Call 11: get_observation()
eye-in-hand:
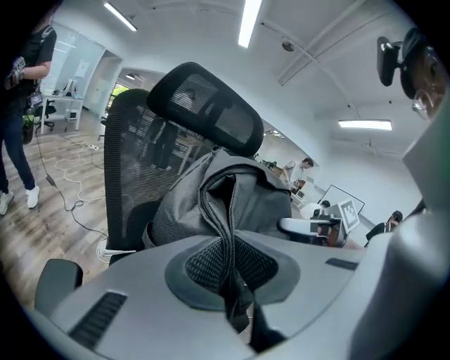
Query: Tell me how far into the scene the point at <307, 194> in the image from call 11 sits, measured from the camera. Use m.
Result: about 3.28 meters
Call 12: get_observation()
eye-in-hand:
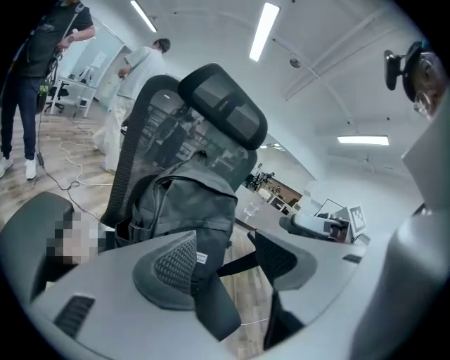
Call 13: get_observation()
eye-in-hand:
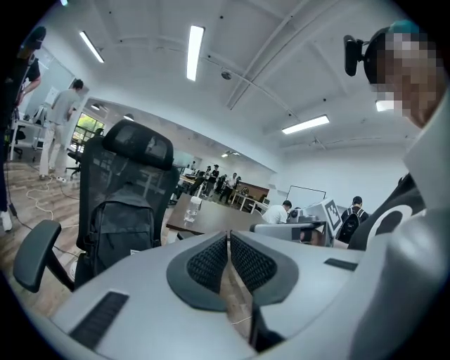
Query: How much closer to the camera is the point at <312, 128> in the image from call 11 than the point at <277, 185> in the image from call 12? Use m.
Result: 2.24 meters
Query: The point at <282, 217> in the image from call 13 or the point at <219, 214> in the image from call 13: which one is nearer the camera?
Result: the point at <219, 214> in the image from call 13
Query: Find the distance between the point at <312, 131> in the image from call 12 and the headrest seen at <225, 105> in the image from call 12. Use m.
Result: about 4.07 meters
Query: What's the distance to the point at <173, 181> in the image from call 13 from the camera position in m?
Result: about 0.59 meters
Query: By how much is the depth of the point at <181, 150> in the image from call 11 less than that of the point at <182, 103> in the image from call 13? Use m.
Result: 2.45 meters
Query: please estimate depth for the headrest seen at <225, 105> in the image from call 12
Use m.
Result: about 0.32 meters
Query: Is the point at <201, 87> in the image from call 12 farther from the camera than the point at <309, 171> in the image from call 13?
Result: no
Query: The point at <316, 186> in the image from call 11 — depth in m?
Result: about 3.05 meters
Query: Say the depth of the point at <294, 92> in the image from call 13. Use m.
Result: about 1.79 meters
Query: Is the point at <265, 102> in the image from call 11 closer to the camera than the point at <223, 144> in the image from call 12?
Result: no
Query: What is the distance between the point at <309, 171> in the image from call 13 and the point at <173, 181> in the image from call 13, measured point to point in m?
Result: about 3.84 meters
